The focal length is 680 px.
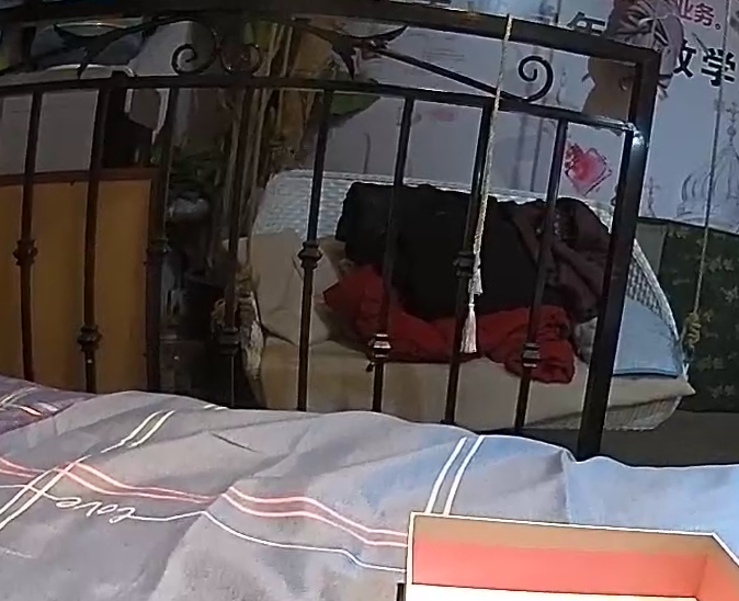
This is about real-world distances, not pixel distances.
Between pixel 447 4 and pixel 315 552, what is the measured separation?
2.583 metres

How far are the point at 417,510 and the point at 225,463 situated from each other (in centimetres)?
16.4

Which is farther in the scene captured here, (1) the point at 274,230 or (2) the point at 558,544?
(1) the point at 274,230

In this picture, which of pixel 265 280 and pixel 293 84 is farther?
pixel 265 280

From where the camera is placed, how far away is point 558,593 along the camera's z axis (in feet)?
1.234

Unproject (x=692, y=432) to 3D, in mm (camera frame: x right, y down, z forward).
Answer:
(1122, 447, 2129)

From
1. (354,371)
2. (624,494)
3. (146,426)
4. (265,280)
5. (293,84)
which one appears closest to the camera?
(624,494)

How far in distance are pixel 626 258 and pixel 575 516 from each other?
1.954ft

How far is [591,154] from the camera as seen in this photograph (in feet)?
8.726

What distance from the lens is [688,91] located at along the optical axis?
2638 mm

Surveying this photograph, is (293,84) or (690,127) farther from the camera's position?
(690,127)

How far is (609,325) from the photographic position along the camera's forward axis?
3.237 ft

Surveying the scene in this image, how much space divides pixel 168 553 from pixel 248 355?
3.650 ft

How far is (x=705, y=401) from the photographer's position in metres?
2.358

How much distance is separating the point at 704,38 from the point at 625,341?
1.848 meters

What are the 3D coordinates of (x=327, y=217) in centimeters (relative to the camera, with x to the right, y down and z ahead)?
(-12.5, -23.5, 191.7)

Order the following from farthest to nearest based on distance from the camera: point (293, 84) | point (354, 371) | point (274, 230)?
point (274, 230), point (354, 371), point (293, 84)

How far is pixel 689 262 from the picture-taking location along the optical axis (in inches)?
91.80

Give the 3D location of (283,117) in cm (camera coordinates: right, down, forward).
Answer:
(-30.3, -60.0, 216.7)

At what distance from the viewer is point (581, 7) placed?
2577mm

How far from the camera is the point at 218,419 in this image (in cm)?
62.0

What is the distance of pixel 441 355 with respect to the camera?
1485 mm

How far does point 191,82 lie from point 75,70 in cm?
19.2
